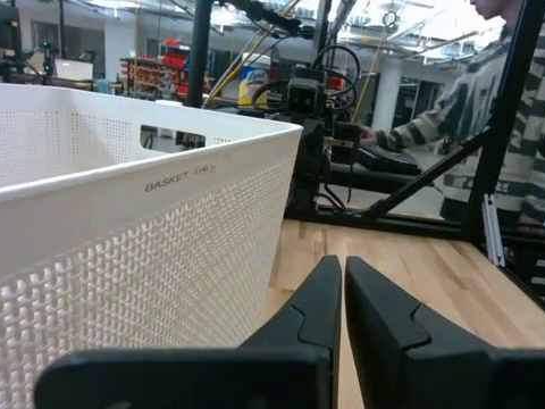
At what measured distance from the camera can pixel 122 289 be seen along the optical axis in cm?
15.1

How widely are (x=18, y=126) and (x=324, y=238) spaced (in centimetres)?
51.1

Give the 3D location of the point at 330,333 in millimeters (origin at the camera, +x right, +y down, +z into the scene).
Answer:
(10, 22, 62)

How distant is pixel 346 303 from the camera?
94mm

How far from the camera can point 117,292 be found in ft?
0.489

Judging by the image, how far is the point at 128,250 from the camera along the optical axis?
0.485 feet

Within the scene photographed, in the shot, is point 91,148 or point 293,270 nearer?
point 91,148

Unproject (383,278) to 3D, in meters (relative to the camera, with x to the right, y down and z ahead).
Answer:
(0.027, 0.018, 0.087)

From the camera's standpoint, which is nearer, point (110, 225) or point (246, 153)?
point (110, 225)

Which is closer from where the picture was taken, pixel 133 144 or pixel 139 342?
pixel 139 342

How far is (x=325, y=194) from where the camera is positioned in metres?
0.866

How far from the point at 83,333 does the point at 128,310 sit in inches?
0.98

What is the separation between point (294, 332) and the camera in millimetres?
62

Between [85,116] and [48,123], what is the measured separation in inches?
1.56

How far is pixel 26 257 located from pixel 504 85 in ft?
2.737

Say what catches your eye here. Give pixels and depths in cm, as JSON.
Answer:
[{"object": "basket", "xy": [114, 193], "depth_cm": 12.9}]

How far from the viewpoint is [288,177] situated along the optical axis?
1.121ft

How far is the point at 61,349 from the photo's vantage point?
0.425 ft
